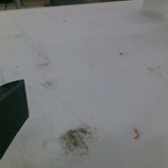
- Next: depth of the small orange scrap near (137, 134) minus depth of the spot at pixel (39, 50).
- About -9.4 cm
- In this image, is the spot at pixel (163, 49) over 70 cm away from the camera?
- No
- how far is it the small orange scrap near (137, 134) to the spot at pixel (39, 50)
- About 17.9 cm
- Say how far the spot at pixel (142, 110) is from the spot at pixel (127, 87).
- About 3.7 cm
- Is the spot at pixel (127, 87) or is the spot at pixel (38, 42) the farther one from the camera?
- The spot at pixel (38, 42)
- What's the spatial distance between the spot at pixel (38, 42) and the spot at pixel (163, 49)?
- About 21.7 cm
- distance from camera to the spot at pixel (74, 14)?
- About 36.4 cm
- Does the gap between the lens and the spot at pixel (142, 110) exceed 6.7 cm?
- Yes
